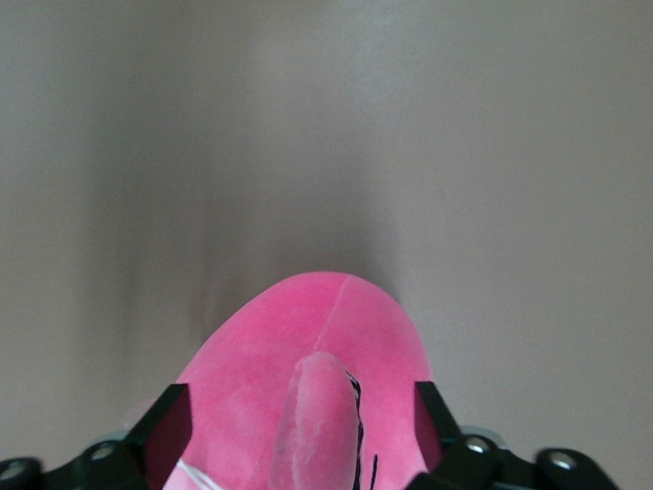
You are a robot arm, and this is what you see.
### Please give distance of the floppy ear at pixel (318,419) from the point at (546,383). No need to be exact.
21 cm

### What depth does the camera see the floppy ear at pixel (318,419) at? No need to be exact.
That's 18 cm.

### Would the point at (391,164) be more than 50 cm from the camera in this shot? (Y/N)
N

### Distance of the point at (101,447) from the lens? No need to be exact.
It's roughly 11 cm from the lens.

